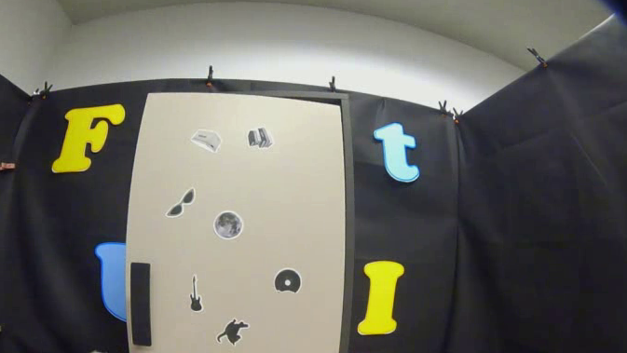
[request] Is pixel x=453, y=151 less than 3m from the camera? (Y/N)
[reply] Y
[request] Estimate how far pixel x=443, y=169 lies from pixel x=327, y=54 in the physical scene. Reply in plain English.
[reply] From pixel x=327, y=54 to pixel x=443, y=169 it is 1.04m.
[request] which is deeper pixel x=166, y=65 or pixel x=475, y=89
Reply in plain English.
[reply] Of the pair pixel x=166, y=65 and pixel x=475, y=89, the one farther out is pixel x=475, y=89.
